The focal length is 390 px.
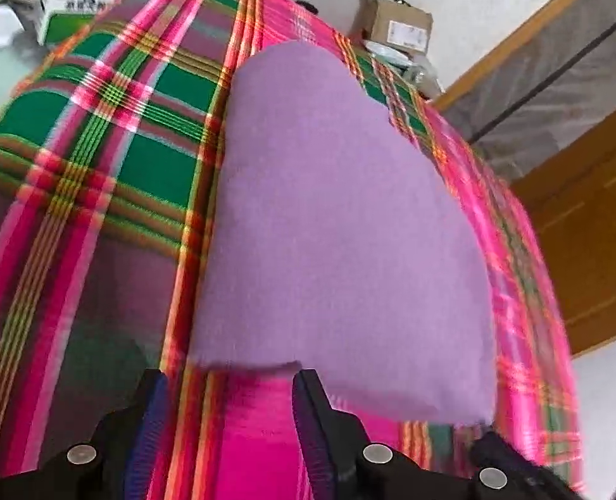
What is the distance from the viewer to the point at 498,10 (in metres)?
1.085

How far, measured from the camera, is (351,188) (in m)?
0.189

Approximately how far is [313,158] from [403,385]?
0.388 ft

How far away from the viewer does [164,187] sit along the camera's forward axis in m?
0.180

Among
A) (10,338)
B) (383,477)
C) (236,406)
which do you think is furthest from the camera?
(236,406)

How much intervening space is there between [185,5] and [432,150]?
0.335m

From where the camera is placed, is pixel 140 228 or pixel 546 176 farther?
pixel 546 176

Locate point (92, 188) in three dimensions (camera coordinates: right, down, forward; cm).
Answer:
(-9.4, -2.9, 15.3)

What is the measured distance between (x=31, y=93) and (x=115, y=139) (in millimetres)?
55

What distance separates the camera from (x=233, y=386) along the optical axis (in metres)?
0.154

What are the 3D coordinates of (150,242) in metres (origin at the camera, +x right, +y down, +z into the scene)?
(-0.068, -0.004, 0.161)

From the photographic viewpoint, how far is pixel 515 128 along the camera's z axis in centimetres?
173.6

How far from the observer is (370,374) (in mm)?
171

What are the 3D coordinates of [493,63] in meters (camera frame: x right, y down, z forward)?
(0.731, -0.702, 1.247)

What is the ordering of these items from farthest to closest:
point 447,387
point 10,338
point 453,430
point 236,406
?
point 453,430, point 447,387, point 236,406, point 10,338

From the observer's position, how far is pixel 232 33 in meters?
0.309

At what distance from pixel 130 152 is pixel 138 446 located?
147mm

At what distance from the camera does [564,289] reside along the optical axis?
55.36 inches

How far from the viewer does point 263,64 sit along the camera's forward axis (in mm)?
213

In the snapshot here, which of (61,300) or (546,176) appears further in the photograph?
(546,176)

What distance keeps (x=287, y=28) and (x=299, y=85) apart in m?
0.253

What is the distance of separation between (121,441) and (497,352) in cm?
35.2

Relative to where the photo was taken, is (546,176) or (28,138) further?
(546,176)
